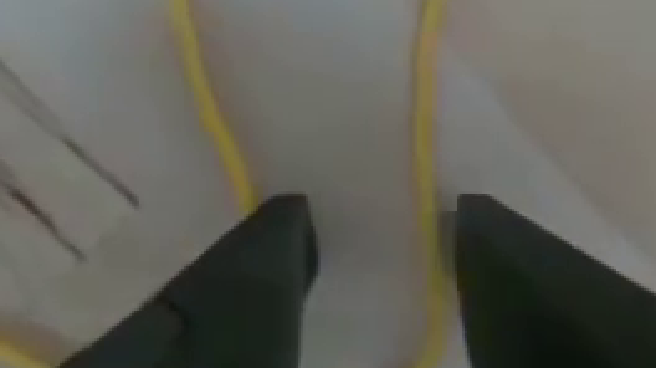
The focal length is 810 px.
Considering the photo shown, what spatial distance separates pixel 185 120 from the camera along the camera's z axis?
0.092 m

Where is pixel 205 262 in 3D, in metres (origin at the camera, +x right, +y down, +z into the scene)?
(-0.013, 0.008, 0.084)

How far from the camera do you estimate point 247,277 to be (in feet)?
0.262

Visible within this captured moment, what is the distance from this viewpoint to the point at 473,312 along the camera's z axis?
9.8 cm

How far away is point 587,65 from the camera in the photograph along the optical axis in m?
0.096

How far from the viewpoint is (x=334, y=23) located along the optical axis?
0.300ft

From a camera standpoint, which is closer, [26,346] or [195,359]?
[195,359]

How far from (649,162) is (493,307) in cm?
2.8

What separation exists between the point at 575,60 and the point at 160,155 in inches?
1.97

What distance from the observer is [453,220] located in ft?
0.322

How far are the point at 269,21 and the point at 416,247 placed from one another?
0.106ft

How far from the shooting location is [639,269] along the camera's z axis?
102 millimetres

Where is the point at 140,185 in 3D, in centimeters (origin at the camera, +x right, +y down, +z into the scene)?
(-2.2, 0.0, 9.3)

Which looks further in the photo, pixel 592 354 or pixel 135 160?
pixel 135 160

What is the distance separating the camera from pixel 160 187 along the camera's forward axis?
9.4 cm

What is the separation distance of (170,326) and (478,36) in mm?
49

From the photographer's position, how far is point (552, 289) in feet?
0.259

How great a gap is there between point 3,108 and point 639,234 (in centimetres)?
7.7

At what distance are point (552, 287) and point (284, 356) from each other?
28 mm

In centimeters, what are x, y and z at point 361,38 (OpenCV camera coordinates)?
(0.4, -1.7, 9.2)

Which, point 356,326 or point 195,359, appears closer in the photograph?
point 195,359
